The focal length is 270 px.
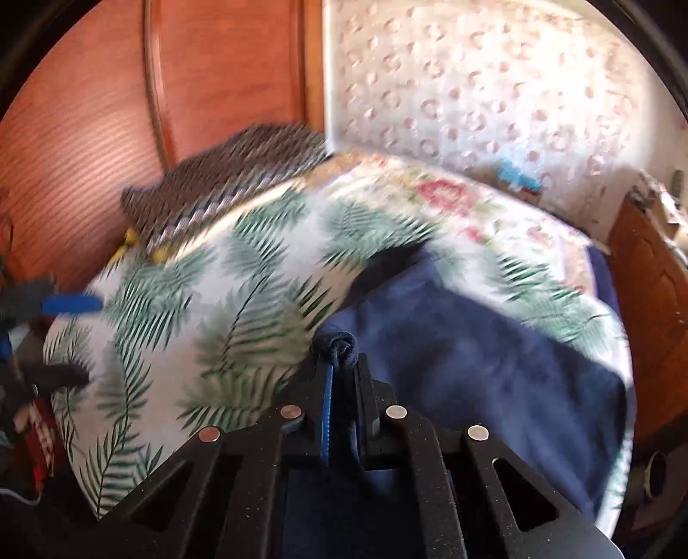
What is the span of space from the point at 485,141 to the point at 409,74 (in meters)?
0.73

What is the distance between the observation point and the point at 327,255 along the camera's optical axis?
0.824 feet

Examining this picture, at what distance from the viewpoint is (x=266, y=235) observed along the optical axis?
276mm

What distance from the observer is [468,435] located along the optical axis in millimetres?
63

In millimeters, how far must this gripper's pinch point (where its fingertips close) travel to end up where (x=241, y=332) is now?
96

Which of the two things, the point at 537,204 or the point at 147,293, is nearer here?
the point at 147,293

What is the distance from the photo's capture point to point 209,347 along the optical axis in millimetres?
177

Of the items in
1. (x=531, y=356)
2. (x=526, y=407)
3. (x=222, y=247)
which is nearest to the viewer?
(x=526, y=407)

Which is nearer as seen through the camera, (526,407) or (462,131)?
(526,407)

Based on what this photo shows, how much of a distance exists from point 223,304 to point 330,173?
1.01 metres

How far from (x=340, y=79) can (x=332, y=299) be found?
7.341 feet

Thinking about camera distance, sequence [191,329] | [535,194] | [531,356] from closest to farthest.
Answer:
1. [531,356]
2. [191,329]
3. [535,194]

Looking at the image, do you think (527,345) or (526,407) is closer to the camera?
(526,407)

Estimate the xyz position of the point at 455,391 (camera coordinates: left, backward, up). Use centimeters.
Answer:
(-6.6, -13.7, -5.6)

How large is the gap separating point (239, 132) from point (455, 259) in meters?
0.38

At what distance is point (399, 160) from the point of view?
1234 mm

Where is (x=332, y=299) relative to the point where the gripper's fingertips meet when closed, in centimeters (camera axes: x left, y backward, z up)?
(0.8, -8.2, 3.3)

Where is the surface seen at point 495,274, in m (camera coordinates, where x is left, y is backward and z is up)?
(-0.154, -0.233, 0.020)

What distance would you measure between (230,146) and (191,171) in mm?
73

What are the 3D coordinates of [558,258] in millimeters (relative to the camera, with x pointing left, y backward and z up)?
(-785, -718, 132)

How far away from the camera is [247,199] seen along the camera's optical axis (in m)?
0.30

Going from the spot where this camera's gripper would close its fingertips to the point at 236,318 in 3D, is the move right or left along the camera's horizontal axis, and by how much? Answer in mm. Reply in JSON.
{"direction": "left", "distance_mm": 83}

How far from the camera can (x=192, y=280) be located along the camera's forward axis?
22.9cm

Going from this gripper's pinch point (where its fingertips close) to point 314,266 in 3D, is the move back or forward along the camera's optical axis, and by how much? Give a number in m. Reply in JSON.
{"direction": "forward", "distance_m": 0.110}

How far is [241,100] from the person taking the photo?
29.72 inches

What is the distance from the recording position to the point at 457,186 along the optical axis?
105.1cm

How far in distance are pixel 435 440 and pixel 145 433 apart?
178mm
